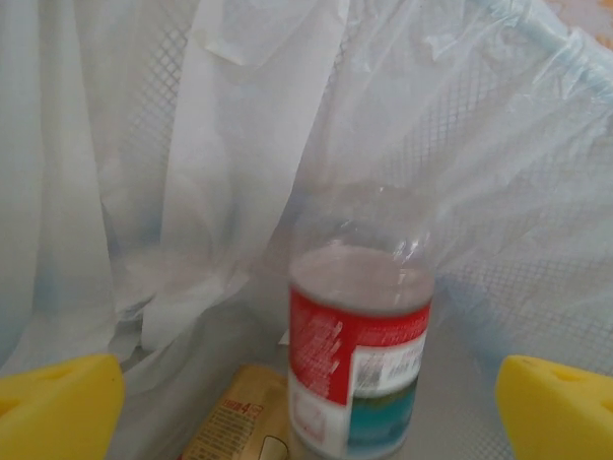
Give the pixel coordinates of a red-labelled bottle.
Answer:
(361, 360)

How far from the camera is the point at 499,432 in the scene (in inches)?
7.12

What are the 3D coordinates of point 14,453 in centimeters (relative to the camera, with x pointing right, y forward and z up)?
(-4.6, 6.3, -3.5)

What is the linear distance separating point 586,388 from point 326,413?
0.11 metres

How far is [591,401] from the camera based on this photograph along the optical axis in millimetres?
68

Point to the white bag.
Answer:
[183,136]

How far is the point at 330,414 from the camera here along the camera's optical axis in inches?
6.56

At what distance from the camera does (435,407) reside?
0.20m

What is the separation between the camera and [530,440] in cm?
8.2

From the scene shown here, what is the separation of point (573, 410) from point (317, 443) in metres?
0.12

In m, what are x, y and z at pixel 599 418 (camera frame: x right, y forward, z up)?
(0.047, 0.064, -0.030)

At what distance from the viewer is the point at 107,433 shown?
0.09 meters

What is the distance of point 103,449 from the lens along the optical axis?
0.288 ft

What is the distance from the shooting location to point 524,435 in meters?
0.08
